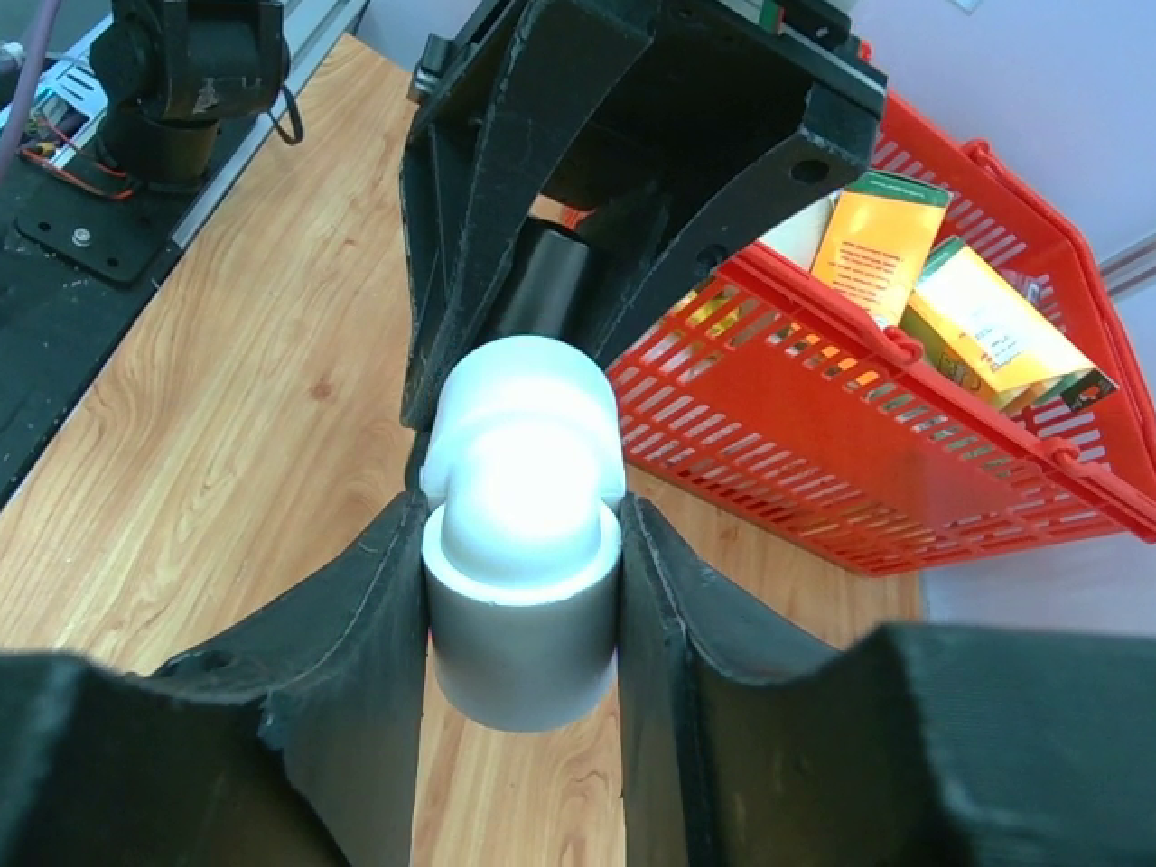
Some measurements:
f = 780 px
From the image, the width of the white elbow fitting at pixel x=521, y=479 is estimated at 32 millimeters.
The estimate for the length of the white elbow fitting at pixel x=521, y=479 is 72 millimeters.
